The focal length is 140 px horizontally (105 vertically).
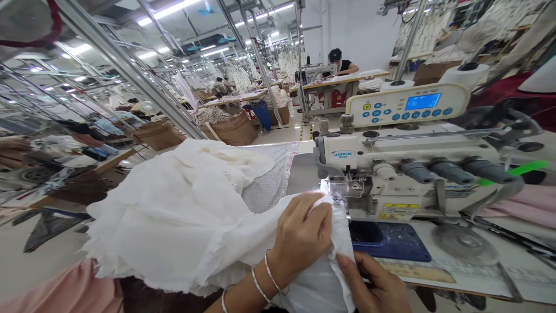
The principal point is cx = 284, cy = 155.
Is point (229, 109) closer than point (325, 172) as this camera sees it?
No

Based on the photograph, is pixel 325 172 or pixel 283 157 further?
pixel 283 157

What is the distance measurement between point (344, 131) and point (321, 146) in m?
0.050

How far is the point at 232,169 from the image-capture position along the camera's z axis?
429mm

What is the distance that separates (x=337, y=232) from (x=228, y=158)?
0.429 m

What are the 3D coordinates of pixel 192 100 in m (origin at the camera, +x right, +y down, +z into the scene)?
(-2.088, -1.644, 3.079)

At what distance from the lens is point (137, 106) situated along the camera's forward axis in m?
2.982

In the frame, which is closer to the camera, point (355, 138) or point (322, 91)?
point (355, 138)

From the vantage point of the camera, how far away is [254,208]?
36.7cm

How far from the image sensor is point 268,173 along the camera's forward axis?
0.487 m

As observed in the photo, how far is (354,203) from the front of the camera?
0.258 meters

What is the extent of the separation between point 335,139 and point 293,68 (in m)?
4.457

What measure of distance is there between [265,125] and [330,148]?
2135 millimetres

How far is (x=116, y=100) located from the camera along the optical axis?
3935 millimetres

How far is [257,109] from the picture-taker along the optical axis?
6.394 ft

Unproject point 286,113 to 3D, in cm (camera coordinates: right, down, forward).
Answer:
(4.0, -106.6, 258.3)

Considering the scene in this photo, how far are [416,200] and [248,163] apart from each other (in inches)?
18.22

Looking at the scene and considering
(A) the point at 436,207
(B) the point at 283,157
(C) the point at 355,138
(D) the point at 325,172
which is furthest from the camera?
(B) the point at 283,157

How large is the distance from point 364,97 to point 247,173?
391 mm

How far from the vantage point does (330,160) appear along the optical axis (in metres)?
0.207

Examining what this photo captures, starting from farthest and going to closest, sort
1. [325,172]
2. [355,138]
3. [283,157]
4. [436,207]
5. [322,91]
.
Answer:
[322,91] → [283,157] → [436,207] → [325,172] → [355,138]

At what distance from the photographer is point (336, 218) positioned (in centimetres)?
21.6

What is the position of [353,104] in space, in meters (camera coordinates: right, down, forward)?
(0.111, -0.109, 0.216)
